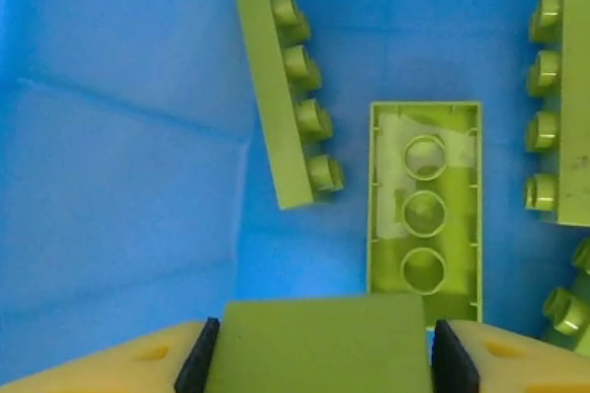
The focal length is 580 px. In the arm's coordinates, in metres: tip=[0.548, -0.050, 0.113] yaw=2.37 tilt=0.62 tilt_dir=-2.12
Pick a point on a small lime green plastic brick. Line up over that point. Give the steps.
Small lime green plastic brick: pixel (318, 373)
Spot straight below the gripper: (328, 350)
Gap right in the picture ≈ 0.001 m
Gap up in the picture ≈ 0.001 m
Picture right, in the arm's axes = (cos(yaw), sin(yaw)) = (cos(2.37), sin(2.37)) = (-0.717, 0.697)
Picture up, in the arm's axes = (-sin(yaw), cos(yaw)) = (-0.697, -0.717)
Move = gap right * picture right + gap up * picture up = 0.001 * (-0.717, 0.697) + 0.001 * (-0.697, -0.717) = (-0.001, 0.000) m
New position = tip + move = (0.548, -0.050) + (-0.001, 0.000) = (0.547, -0.050) m
Distance to move = sqrt((-0.001)^2 + 0.000^2) = 0.001 m
Lined up to begin with (within 0.02 m)? 0.001 < 0.02, so yes
